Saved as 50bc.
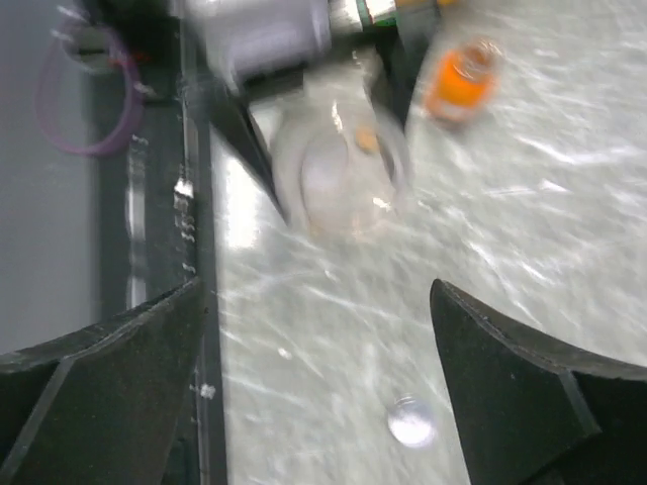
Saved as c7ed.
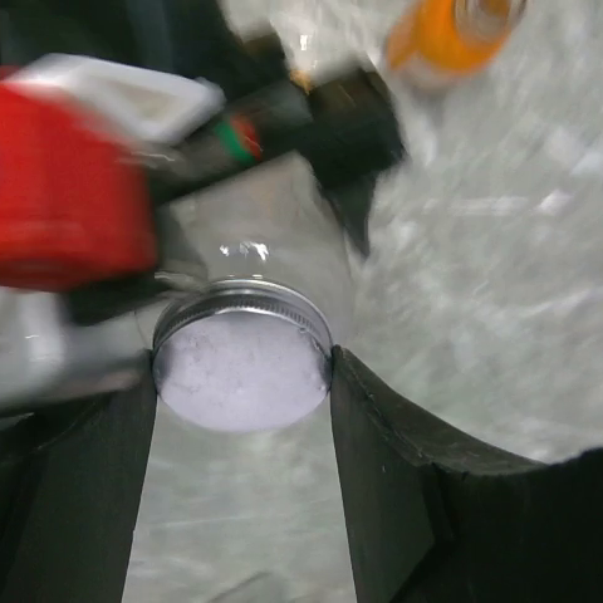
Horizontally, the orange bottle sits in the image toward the right.
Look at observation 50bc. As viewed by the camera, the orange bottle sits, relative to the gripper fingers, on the right.
